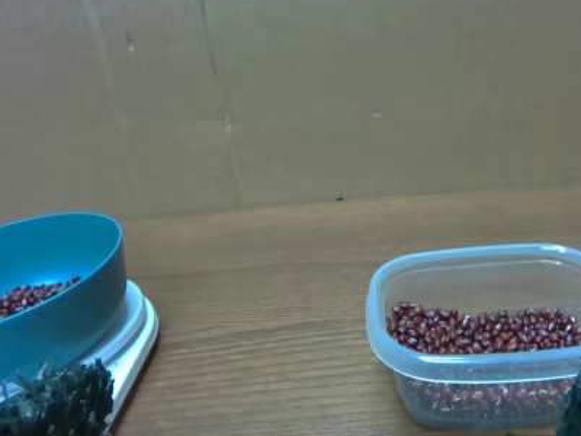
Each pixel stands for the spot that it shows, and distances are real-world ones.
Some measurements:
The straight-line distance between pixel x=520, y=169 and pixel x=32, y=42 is 0.63 m.
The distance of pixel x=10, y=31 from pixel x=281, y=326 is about 0.49 m.
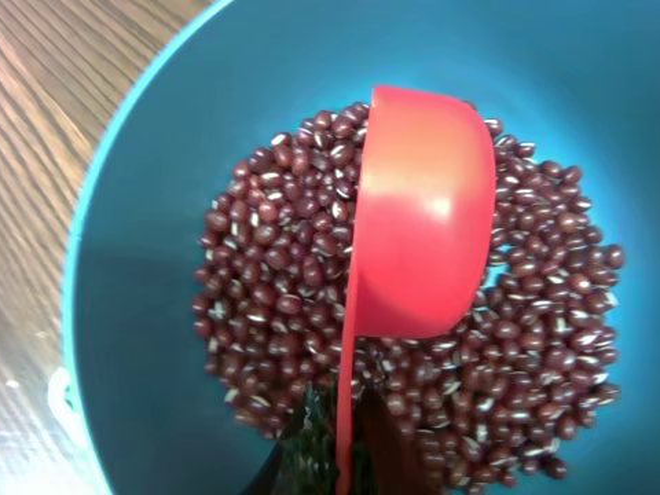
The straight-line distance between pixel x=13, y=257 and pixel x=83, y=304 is 0.14 m.
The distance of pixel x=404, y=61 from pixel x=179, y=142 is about 0.07 m.
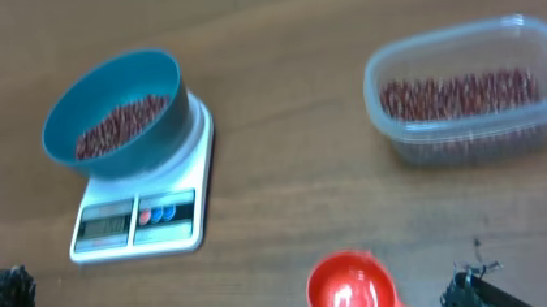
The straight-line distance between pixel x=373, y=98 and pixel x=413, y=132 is 0.05 m.
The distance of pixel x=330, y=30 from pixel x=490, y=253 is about 0.35 m.
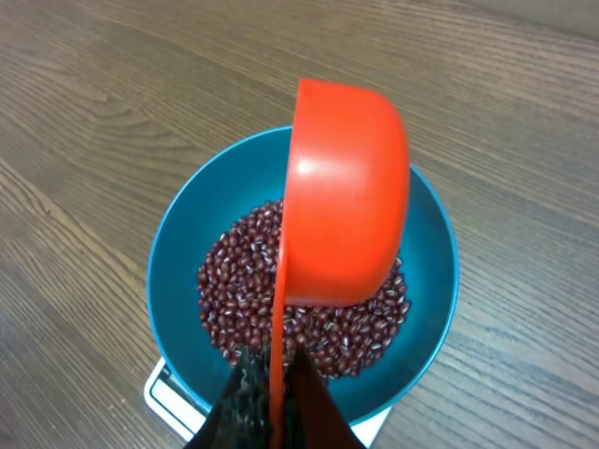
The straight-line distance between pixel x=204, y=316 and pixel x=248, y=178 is 0.09 m.
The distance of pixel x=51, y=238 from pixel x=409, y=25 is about 0.40 m.
